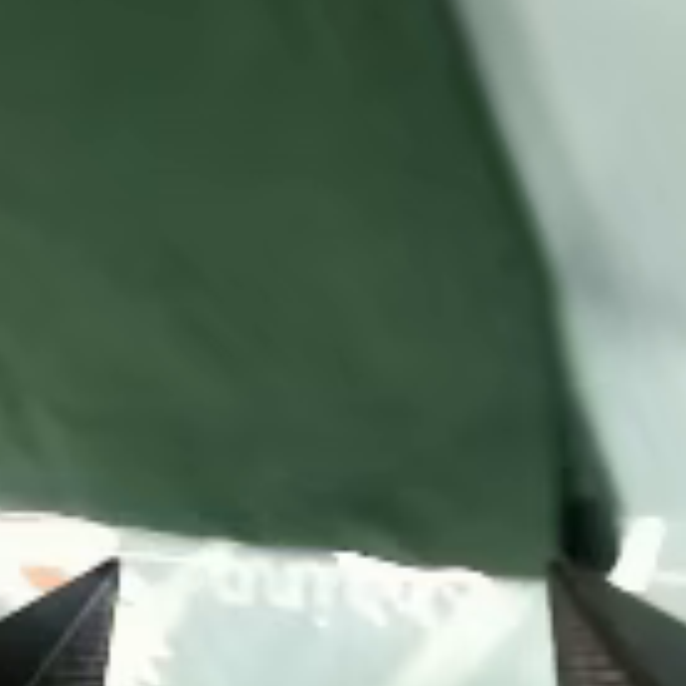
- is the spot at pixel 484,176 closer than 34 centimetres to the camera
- yes
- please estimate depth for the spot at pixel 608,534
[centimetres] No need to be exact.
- The camera is 23 centimetres from the spot at pixel 608,534.
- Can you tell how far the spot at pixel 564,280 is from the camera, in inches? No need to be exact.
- Around 8 inches.
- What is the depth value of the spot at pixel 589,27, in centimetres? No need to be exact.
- Estimated at 17 centimetres.
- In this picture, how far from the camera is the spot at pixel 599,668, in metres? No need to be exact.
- That's 0.17 metres.
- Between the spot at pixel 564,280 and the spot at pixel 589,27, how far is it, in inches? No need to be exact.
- Just about 2 inches.
